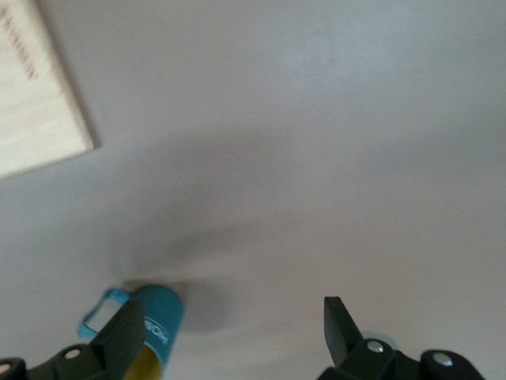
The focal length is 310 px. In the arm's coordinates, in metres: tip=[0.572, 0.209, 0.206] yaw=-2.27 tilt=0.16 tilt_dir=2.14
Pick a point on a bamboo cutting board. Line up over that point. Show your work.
Bamboo cutting board: pixel (43, 128)
Spot straight below the gripper: (251, 195)
Error right in the image ≈ -0.231 m
Error up in the image ≈ 0.082 m
Image right, in the arm's axes = (cos(yaw), sin(yaw)) = (cos(-2.27), sin(-2.27)) = (-0.644, -0.765)
Image up, in the arm's axes = (-sin(yaw), cos(yaw)) = (0.765, -0.644)
Move = error right · image right + error up · image up = -0.231 · (-0.644, -0.765) + 0.082 · (0.765, -0.644) = (0.211, 0.124) m
New position = tip + move = (0.572, 0.209) + (0.211, 0.124) = (0.783, 0.333) m
Length of the move = √(0.211² + 0.124²) = 0.245 m
Lined up before the move (within 0.02 m)? 0.245 ≥ 0.02, so no
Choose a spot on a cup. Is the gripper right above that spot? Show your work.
Cup: pixel (162, 305)
Spot straight below the gripper: (251, 195)
Error right in the image ≈ -0.109 m
Error up in the image ≈ -0.127 m
Image right, in the arm's axes = (cos(yaw), sin(yaw)) = (cos(-2.27), sin(-2.27)) = (-0.644, -0.765)
Image up, in the arm's axes = (-sin(yaw), cos(yaw)) = (0.765, -0.644)
Move = error right · image right + error up · image up = -0.109 · (-0.644, -0.765) + (-0.127) · (0.765, -0.644) = (-0.027, 0.165) m
New position = tip + move = (0.572, 0.209) + (-0.027, 0.165) = (0.545, 0.374) m
Length of the move = √((-0.027)² + 0.165²) = 0.167 m
Lined up (within 0.02 m)? 0.167 ≥ 0.02, so no
